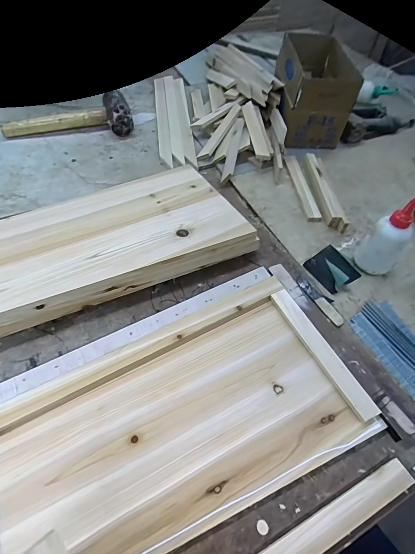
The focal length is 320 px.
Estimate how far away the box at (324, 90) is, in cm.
80.8
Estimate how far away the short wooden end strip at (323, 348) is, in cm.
44.6
